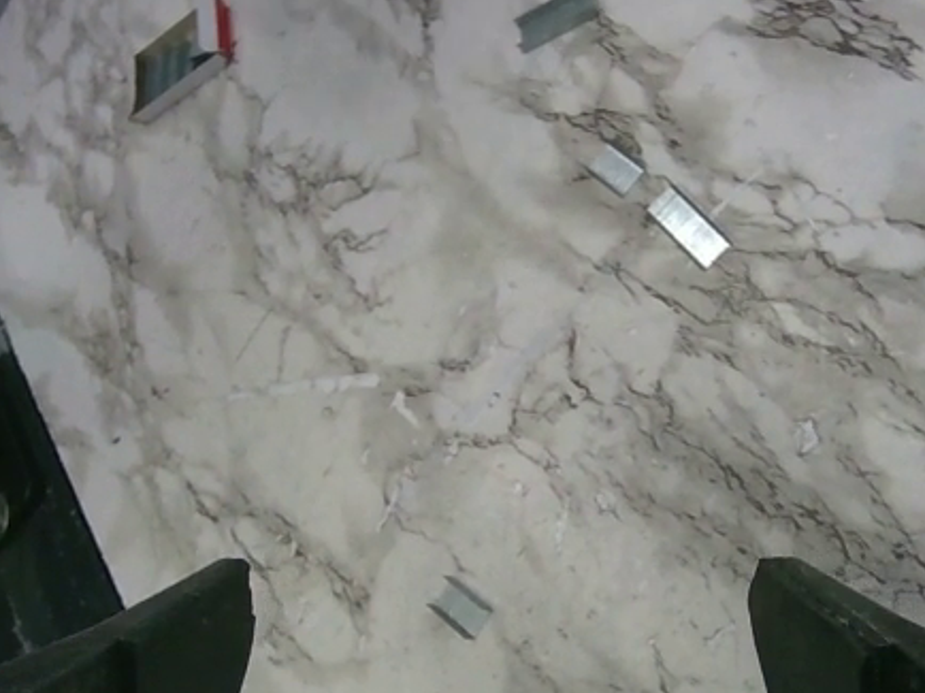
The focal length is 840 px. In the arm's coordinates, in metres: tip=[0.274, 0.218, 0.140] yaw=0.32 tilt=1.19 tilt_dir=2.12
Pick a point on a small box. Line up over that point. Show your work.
Small box: pixel (192, 50)
Where the gripper would land: (716, 614)
Gap right in the image ≈ -0.260 m
Gap up in the image ≈ 0.306 m
Image right, in the arm's axes = (cos(yaw), sin(yaw)) = (cos(0.32), sin(0.32)) = (0.949, 0.315)
Image up, in the arm's axes = (-sin(yaw), cos(yaw)) = (-0.315, 0.949)
Move = gap right × image right + gap up × image up = -0.260 × (0.949, 0.315) + 0.306 × (-0.315, 0.949) = (-0.343, 0.208) m
Goal = tip + move = (0.274, 0.218) + (-0.343, 0.208) = (-0.069, 0.426) m
Distance to move = √((-0.343)² + 0.208²) = 0.401 m
Lined up to begin with (within 0.02 m)? 0.401 ≥ 0.02, so no
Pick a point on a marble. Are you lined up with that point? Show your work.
Marble: pixel (346, 335)
Where the gripper would land: (716, 614)
Gap right in the image ≈ -0.152 m
Gap up in the image ≈ 0.123 m
Image right, in the arm's axes = (cos(yaw), sin(yaw)) = (cos(0.32), sin(0.32)) = (0.949, 0.315)
Image up, in the arm's axes = (-sin(yaw), cos(yaw)) = (-0.315, 0.949)
Move = gap right × image right + gap up × image up = -0.152 × (0.949, 0.315) + 0.123 × (-0.315, 0.949) = (-0.183, 0.069) m
Goal = tip + move = (0.274, 0.218) + (-0.183, 0.069) = (0.091, 0.287) m
Distance to move = √((-0.183)² + 0.069²) = 0.196 m
Lined up (within 0.02 m)? 0.196 ≥ 0.02, so no
